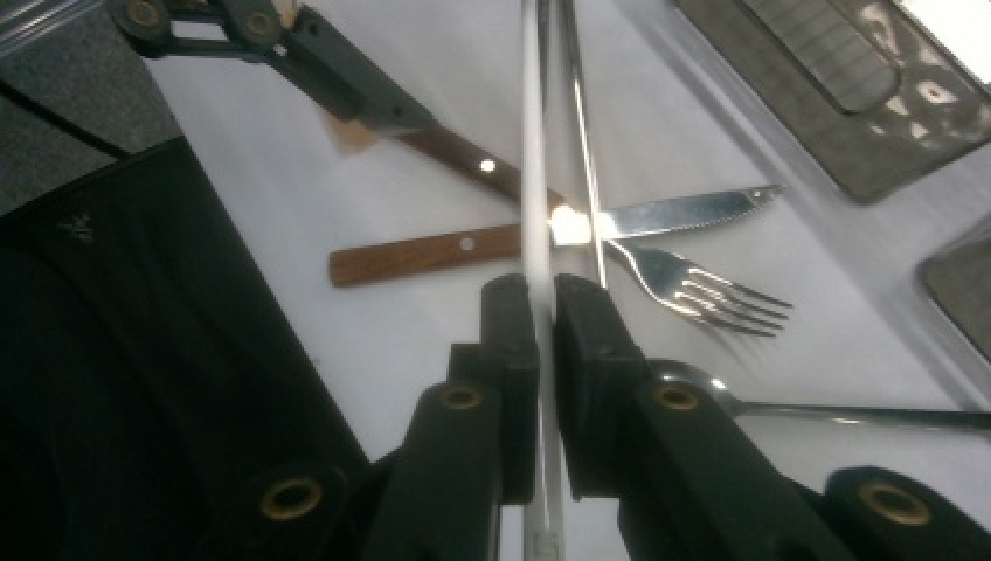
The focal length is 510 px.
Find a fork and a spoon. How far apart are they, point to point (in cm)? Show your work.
Fork: pixel (707, 298), depth ≈ 22.3 cm
Spoon: pixel (910, 419), depth ≈ 21.0 cm
Gap across the image ≈ 9.4 cm
Depth gap = 22.3 − 21.0 = 1.3 cm
Distance = √(gap across the image² + depth gap²) = √(9.4² + 1.3²) = 9.5 cm
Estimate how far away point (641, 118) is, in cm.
24.6
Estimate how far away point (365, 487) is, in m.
0.062
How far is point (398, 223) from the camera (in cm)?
23.5
